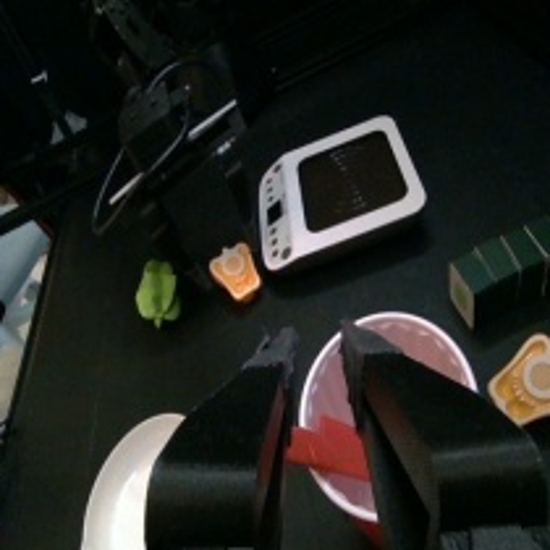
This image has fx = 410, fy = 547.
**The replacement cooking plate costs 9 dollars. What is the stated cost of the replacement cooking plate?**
The replacement cooking plate costs 9 dollars.

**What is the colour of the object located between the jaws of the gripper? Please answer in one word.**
Red

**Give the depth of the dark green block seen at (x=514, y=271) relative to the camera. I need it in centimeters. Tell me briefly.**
Looks like 33.0 cm.

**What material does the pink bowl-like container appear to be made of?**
Most likely plastic

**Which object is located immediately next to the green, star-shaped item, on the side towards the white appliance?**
An orange pepper-shaped item

